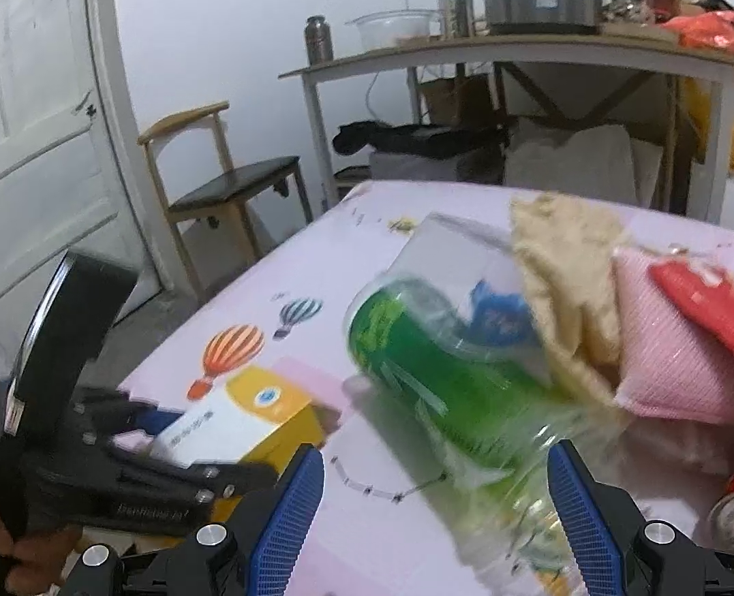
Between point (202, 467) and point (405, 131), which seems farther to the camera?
point (405, 131)

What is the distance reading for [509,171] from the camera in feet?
3.796

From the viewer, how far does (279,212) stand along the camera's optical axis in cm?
178.5

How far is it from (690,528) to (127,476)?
260 millimetres

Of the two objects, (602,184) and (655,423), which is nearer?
(655,423)

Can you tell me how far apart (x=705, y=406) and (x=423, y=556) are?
14.9 centimetres

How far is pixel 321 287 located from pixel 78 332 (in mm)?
294

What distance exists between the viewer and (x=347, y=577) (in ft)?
0.546

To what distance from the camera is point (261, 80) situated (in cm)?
155.6

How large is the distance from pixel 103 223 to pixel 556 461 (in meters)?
1.821

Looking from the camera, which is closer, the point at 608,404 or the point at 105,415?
the point at 608,404

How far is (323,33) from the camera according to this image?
1.061 m

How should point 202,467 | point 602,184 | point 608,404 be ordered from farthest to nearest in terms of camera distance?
point 602,184 > point 202,467 > point 608,404

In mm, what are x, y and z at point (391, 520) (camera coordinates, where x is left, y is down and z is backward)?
(-9, 111, -189)

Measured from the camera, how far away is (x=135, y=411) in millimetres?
225

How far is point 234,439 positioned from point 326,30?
4.024 feet

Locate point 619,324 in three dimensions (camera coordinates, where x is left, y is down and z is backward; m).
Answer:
(-0.119, 0.010, -0.174)

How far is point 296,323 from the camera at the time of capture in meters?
0.371

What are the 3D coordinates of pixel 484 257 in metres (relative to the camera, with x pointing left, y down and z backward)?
(-0.056, -0.020, -0.197)

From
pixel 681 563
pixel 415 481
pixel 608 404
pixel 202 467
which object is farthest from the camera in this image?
pixel 415 481

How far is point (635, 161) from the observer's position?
1.101 metres

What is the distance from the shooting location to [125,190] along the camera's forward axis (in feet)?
4.928

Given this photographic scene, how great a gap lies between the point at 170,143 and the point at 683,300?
163.0 cm
